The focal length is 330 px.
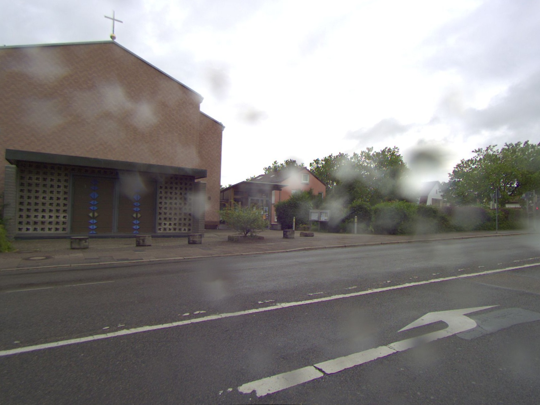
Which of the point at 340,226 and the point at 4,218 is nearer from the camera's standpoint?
the point at 4,218

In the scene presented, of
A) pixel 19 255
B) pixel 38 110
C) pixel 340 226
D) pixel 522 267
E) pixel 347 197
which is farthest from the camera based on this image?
pixel 347 197

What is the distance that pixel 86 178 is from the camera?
704 inches

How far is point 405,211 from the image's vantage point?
21821 millimetres

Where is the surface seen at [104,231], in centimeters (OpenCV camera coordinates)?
(-898, 150, 1797)

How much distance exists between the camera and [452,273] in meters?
7.32

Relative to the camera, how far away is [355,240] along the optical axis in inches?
625

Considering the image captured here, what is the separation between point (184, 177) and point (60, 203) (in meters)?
6.73

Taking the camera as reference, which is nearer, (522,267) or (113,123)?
(522,267)

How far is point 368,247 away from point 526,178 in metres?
48.7

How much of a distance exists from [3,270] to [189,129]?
17.7 meters

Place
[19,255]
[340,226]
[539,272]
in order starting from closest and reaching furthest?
[539,272] < [19,255] < [340,226]

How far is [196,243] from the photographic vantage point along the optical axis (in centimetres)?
1373

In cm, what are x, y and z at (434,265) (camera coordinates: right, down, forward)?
(420, 154, 846)

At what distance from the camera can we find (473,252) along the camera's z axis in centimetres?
1132

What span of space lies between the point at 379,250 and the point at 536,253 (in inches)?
191

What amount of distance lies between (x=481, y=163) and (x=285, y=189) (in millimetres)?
30294

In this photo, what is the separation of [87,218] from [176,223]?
4797mm

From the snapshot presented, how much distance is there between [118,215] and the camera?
18701 mm

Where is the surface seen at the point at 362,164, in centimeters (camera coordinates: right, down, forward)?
(1834, -721, 6579)

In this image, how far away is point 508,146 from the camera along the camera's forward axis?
5169cm

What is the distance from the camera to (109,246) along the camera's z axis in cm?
1220

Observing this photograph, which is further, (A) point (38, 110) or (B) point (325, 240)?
(A) point (38, 110)
